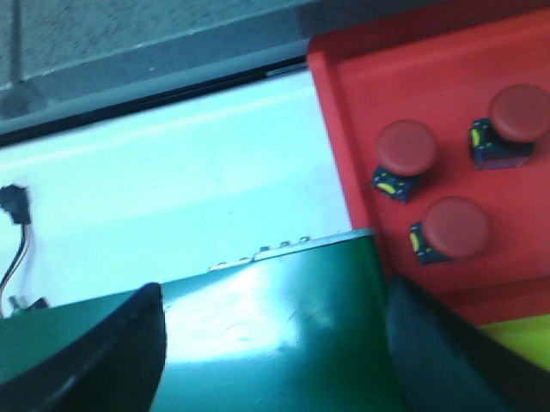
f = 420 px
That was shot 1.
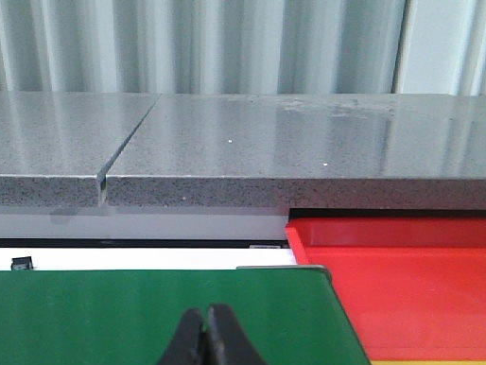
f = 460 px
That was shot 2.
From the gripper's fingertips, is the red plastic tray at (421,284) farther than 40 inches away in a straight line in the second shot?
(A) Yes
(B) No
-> (B)
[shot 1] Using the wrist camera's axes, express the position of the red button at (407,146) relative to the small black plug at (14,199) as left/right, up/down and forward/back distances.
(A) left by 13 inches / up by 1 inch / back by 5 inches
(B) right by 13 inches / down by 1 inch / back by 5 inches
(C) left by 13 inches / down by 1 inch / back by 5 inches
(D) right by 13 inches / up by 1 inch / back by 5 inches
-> (D)
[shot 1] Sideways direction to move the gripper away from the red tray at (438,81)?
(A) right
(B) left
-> (B)
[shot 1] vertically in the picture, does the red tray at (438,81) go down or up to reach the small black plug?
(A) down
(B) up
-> (A)
